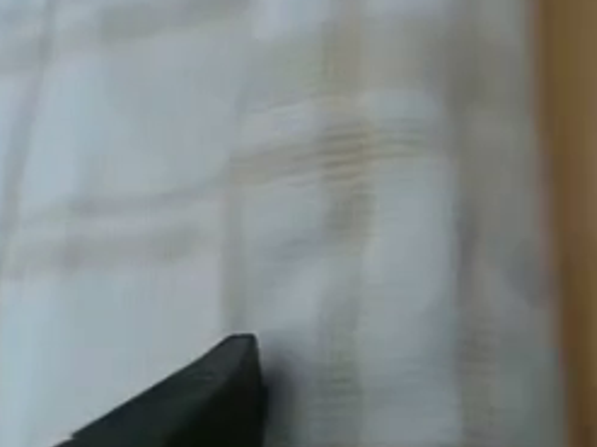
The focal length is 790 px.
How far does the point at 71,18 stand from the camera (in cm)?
20.6

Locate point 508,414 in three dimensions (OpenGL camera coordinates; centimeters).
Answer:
(2.9, -2.7, -10.6)

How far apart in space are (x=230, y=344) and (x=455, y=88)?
54mm

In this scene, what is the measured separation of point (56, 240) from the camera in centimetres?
18.2

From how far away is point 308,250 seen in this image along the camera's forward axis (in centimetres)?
12.1

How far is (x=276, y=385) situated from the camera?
115 millimetres

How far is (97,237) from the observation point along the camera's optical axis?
0.579 feet

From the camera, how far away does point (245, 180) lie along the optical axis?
0.433 ft

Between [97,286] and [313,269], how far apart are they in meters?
0.070

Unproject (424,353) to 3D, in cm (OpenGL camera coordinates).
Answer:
(1.8, -1.8, -10.7)

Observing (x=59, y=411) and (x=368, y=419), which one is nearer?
(x=368, y=419)

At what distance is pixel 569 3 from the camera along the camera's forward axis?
0.152 metres

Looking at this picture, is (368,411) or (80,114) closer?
(368,411)

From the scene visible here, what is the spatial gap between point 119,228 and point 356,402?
0.084 m

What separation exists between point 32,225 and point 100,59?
0.043m

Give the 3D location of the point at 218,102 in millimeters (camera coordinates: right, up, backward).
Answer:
(-17, 26, -173)

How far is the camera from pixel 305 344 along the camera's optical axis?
0.377 feet

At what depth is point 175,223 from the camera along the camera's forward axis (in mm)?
167

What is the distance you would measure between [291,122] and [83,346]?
0.236ft

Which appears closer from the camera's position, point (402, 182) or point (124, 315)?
point (402, 182)
